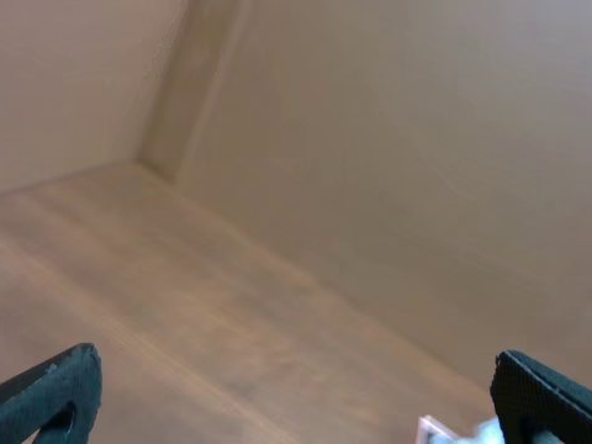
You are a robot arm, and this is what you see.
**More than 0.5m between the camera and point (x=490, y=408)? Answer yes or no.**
yes

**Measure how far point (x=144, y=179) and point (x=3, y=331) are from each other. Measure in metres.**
The distance is about 0.457m.

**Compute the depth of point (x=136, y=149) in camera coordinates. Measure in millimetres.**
897mm, roughly.

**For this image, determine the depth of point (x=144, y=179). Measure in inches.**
It's 34.1in away.

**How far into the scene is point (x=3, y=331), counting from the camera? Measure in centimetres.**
Close to 46.4cm.

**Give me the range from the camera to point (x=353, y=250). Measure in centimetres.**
82.2cm, roughly.

